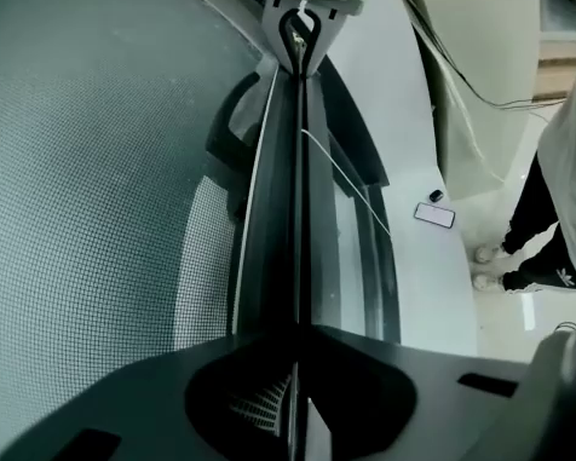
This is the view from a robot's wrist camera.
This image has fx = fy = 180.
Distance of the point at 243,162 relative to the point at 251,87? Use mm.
100 millimeters.
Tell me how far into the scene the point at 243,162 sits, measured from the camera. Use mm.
177 millimeters.
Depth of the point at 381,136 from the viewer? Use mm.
642 millimeters.
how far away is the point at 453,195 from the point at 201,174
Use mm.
1260 millimeters.
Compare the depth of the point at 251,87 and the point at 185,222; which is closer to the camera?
The point at 185,222.
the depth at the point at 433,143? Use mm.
624 millimeters.
